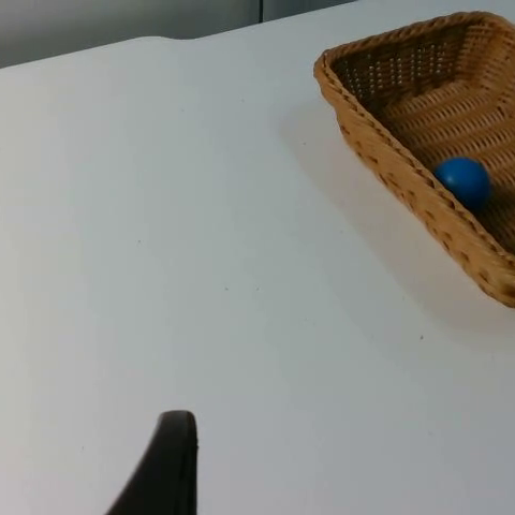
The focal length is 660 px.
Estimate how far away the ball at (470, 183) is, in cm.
53.3
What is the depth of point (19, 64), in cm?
72.2
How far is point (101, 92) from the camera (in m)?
0.676
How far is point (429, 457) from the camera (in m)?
0.396
